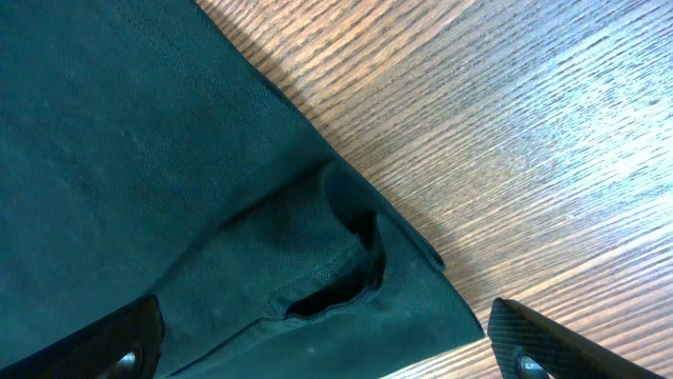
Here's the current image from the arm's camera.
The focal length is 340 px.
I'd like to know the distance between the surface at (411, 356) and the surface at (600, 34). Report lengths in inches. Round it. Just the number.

6

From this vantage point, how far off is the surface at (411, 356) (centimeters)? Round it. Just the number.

17

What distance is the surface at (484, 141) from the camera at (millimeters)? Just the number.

130

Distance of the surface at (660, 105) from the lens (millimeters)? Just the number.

122

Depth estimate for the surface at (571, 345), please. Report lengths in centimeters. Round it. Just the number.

7

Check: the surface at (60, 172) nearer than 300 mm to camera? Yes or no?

yes

